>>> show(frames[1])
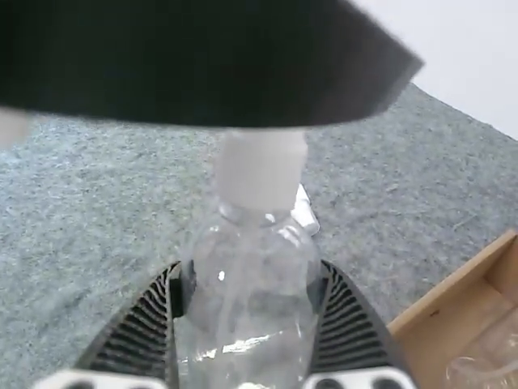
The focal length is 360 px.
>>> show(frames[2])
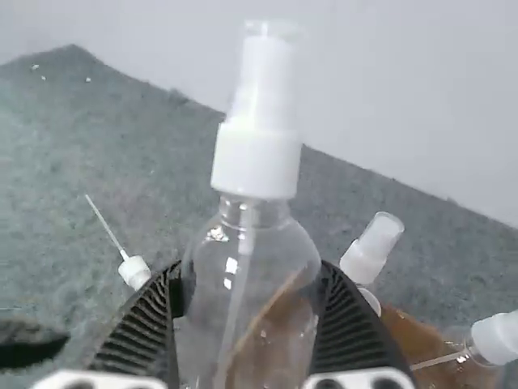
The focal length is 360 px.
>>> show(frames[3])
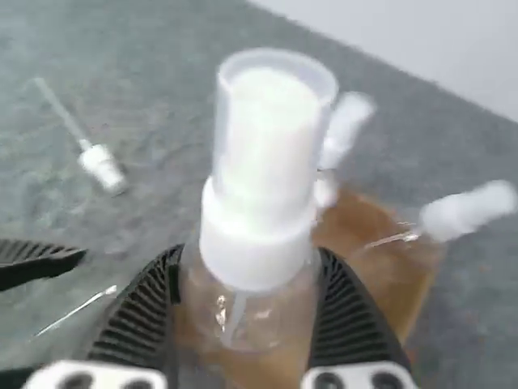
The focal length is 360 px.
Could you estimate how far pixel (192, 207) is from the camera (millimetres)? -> 381 mm
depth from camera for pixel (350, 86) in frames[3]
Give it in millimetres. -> 519 mm
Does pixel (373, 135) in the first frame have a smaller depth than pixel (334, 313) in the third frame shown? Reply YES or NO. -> NO
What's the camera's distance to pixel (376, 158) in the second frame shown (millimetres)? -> 583 mm
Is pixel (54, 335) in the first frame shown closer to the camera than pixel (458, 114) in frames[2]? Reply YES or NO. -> YES
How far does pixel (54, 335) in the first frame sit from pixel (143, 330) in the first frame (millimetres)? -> 197 mm
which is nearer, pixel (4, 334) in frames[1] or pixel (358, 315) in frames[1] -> pixel (358, 315) in frames[1]
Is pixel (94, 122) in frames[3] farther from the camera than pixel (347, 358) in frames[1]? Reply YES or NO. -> YES
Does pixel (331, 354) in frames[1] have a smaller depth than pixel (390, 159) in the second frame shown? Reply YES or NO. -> YES
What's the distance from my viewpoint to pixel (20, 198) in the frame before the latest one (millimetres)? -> 459 mm
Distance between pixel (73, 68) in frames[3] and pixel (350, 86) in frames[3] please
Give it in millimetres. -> 372 mm
